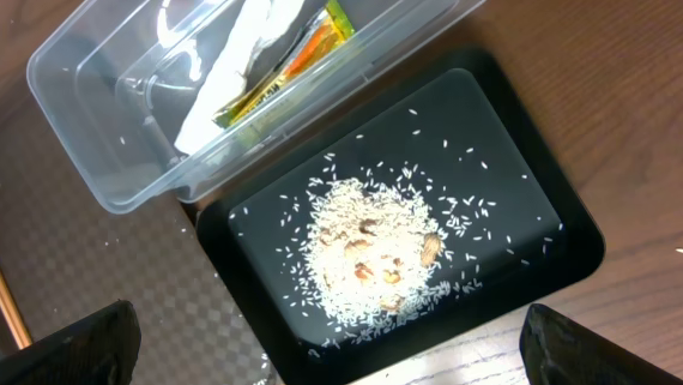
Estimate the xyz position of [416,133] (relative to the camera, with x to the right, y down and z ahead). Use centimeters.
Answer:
(6.1, -4.8, 31.9)

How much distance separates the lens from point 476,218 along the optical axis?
0.32 m

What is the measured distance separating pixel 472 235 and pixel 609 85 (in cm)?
14.6

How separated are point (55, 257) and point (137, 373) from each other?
154 mm

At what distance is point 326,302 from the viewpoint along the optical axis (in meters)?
0.35

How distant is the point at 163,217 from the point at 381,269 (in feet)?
0.71

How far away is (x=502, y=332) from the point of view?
32.4cm

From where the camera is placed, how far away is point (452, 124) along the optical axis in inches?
12.32

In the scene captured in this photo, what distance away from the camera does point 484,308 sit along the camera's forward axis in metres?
0.31

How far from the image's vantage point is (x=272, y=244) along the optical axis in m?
0.35

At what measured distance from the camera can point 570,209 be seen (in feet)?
0.98

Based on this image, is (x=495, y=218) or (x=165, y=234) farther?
(x=165, y=234)

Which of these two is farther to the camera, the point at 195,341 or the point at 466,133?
the point at 195,341

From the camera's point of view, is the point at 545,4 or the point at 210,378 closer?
the point at 545,4

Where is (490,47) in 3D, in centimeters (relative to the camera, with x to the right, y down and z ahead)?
(11.3, -11.0, 29.9)

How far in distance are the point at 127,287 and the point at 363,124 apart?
29.4cm

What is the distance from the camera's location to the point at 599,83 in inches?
11.37

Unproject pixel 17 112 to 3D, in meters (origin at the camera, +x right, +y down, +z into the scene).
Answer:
(-0.343, -0.085, 0.393)

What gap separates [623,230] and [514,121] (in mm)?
115

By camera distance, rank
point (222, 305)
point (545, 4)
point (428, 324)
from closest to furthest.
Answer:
point (545, 4), point (428, 324), point (222, 305)

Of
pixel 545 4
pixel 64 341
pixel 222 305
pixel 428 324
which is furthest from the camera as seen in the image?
pixel 222 305

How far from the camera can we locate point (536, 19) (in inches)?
11.48

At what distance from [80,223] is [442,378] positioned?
388 millimetres
